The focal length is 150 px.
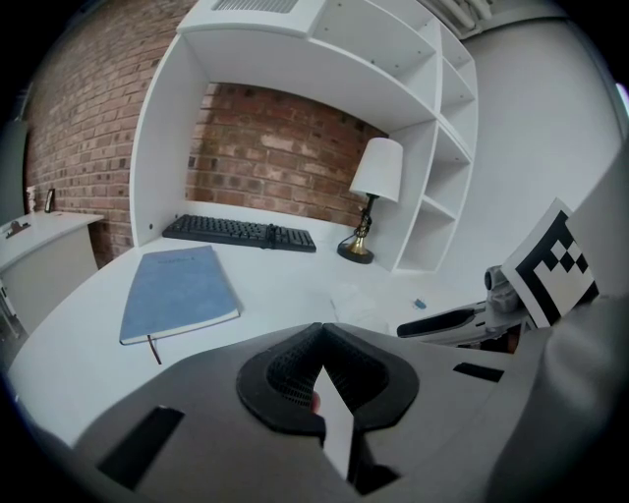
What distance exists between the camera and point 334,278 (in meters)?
0.330

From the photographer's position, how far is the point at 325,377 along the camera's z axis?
12.7 centimetres

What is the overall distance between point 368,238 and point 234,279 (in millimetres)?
483

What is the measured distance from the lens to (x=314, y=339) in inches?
3.69

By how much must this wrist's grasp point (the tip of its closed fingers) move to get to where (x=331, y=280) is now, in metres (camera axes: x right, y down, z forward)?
(0.022, 0.013, 0.209)

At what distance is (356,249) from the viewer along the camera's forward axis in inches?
18.75

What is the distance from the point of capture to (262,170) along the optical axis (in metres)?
0.493

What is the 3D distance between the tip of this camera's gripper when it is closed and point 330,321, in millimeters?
110

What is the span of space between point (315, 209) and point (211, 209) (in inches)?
15.45

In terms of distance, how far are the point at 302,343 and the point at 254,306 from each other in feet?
0.478

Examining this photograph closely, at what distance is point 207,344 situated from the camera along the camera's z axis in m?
0.123

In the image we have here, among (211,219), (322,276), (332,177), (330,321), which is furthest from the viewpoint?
(332,177)

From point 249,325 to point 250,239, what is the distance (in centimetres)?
25.8

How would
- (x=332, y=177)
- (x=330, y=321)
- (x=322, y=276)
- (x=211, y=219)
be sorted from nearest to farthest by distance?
1. (x=330, y=321)
2. (x=322, y=276)
3. (x=211, y=219)
4. (x=332, y=177)

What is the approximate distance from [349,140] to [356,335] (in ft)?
2.221

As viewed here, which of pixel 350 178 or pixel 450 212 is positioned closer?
pixel 450 212

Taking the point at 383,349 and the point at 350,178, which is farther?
the point at 350,178

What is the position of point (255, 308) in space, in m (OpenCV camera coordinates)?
(-0.089, 0.083, 0.193)

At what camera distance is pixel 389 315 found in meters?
0.242

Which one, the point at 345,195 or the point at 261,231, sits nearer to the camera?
the point at 261,231

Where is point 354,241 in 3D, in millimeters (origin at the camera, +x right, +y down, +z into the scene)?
(122, -30, 493)

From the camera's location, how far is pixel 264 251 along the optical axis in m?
0.373

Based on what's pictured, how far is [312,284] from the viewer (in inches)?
11.29

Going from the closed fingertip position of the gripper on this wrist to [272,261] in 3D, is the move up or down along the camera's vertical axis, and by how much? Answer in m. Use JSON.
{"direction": "up", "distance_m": 0.026}

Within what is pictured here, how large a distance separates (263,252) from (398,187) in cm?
42.1

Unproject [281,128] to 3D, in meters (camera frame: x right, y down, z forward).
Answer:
(-0.134, -0.447, 0.446)

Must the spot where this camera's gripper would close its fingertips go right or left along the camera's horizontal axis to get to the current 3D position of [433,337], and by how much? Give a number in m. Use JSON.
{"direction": "right", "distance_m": 0.087}
